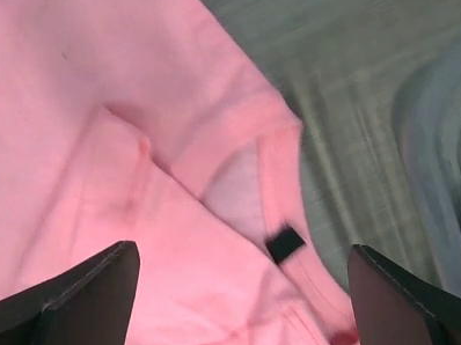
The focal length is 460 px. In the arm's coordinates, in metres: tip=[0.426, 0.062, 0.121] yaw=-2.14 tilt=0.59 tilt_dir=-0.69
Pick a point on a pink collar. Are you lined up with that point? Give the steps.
Pink collar: at (280, 180)
Spot straight below the gripper: (227, 179)
Gap right in the picture ≈ 0.029 m
Gap up in the picture ≈ -0.001 m
Picture right, in the arm's axes = (cos(yaw), sin(yaw)) = (cos(-2.14), sin(-2.14)) = (-0.539, -0.842)
Picture up, in the arm's axes = (-sin(yaw), cos(yaw)) = (0.842, -0.539)
Move = gap right × picture right + gap up × picture up = 0.029 × (-0.539, -0.842) + (-0.001) × (0.842, -0.539) = (-0.016, -0.024) m
New position = tip + move = (0.426, 0.062) + (-0.016, -0.024) = (0.410, 0.038) m
Length of the move = √((-0.016)² + (-0.024)²) = 0.029 m
Lined up (within 0.02 m)? 0.029 ≥ 0.02, so no
